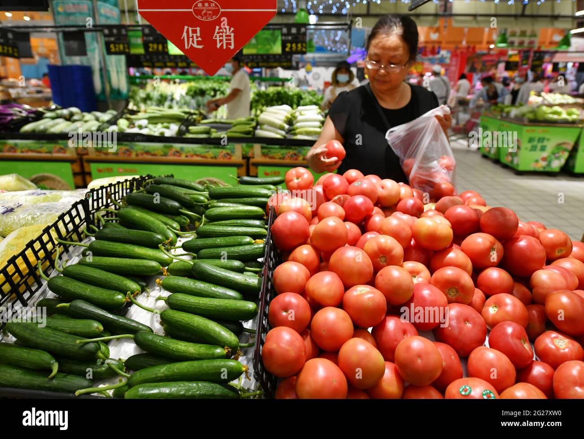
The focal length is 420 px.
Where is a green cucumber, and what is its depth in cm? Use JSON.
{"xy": [190, 372], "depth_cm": 52.6}
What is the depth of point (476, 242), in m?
0.61
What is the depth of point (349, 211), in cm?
68.4
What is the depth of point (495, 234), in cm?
61.6
